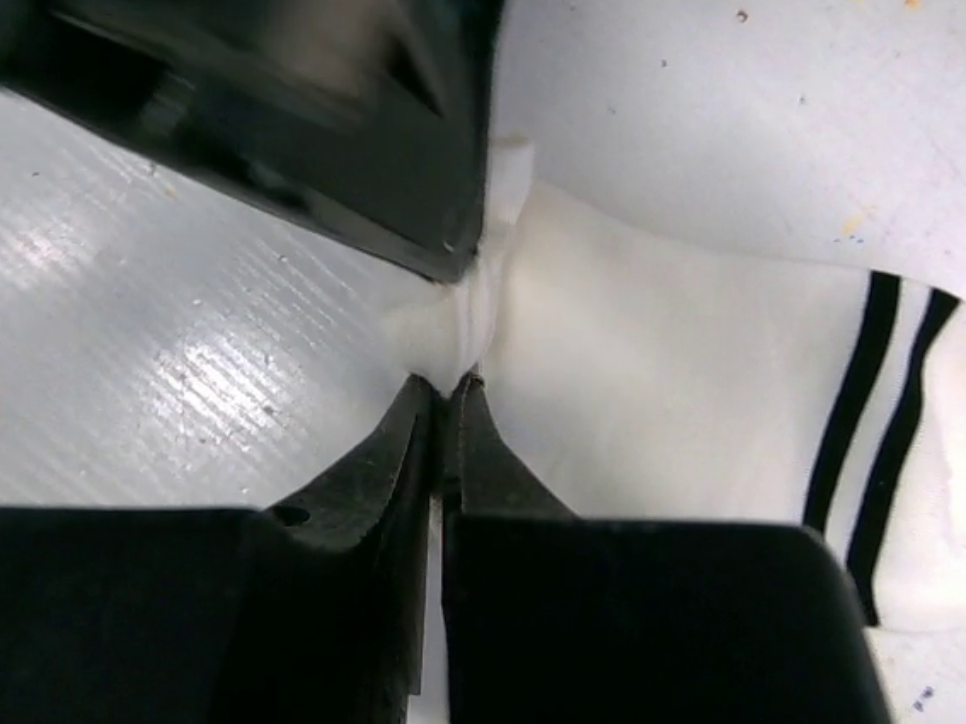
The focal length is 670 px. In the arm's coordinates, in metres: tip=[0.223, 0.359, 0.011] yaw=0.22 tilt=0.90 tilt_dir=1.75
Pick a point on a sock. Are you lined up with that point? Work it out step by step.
Sock: pixel (677, 384)
Spot straight below the gripper: (444, 392)
Gap right in the image: about 0.055 m
Gap up in the image: about 0.001 m
Image right, in the arm's axes = (cos(yaw), sin(yaw)) = (cos(0.22), sin(0.22)) = (0.976, 0.218)
Image up, in the arm's axes = (-sin(yaw), cos(yaw)) = (-0.218, 0.976)
Move = gap right * image right + gap up * image up = 0.055 * (0.976, 0.218) + 0.001 * (-0.218, 0.976) = (0.053, 0.013) m
Target = tip + move = (0.223, 0.359) + (0.053, 0.013) = (0.276, 0.372) m
Length of the move = sqrt(0.053^2 + 0.013^2) = 0.055 m
Lined up (within 0.02 m)? 0.055 >= 0.02, so no
